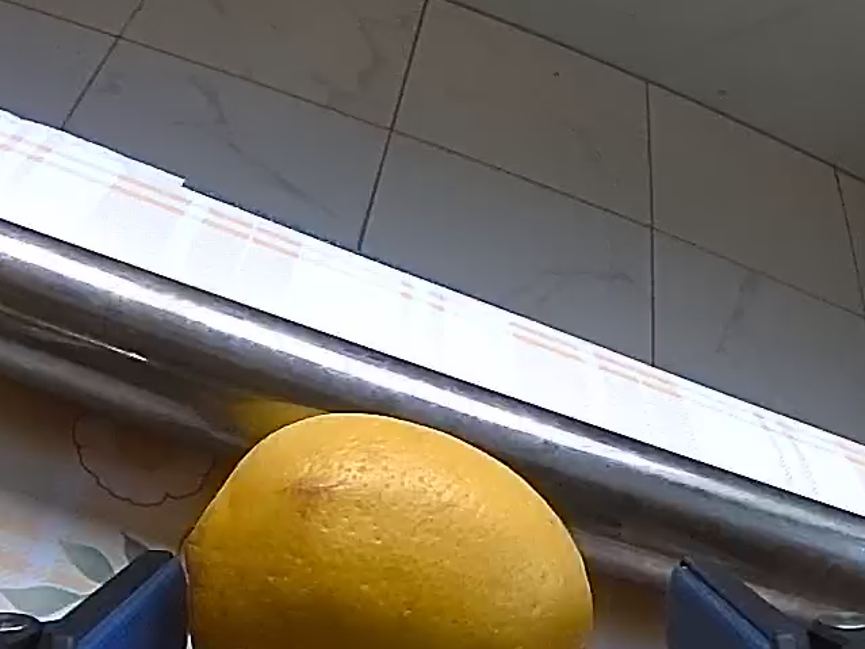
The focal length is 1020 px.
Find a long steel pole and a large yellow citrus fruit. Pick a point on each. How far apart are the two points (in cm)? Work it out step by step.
Long steel pole: at (26, 305), depth ≈ 17.2 cm
Large yellow citrus fruit: at (387, 599), depth ≈ 12.8 cm
Difference across the image ≈ 7.7 cm
Depth difference = 17.2 - 12.8 = 4.4 cm
Distance = √(difference across the image² + depth difference²) = √(7.7² + 4.4²) = 8.9 cm
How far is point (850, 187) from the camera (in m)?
1.28
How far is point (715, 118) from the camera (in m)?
1.26
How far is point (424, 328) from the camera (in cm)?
22.6
